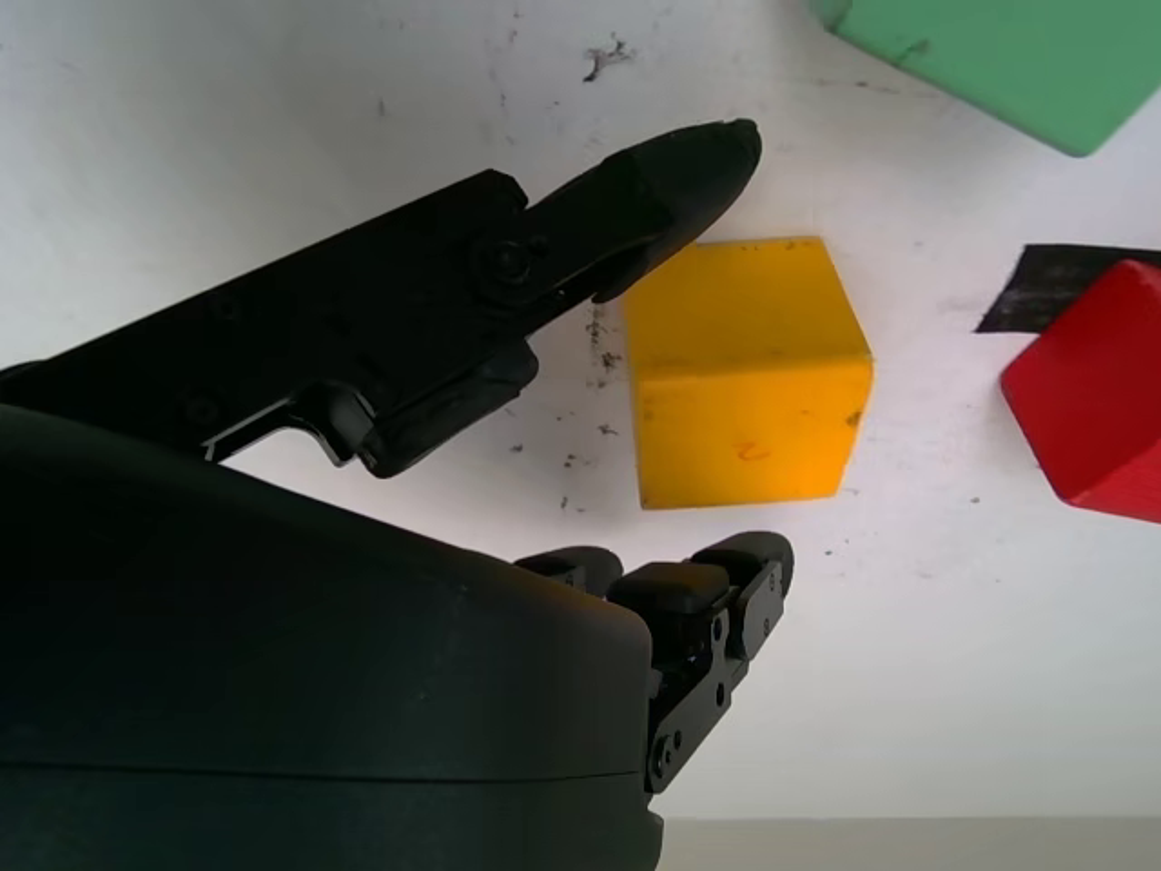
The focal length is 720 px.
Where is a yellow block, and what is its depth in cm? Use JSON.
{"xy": [750, 374], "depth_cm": 14.8}
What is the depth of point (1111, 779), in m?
0.538
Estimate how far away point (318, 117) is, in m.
0.150
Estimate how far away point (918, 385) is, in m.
0.214
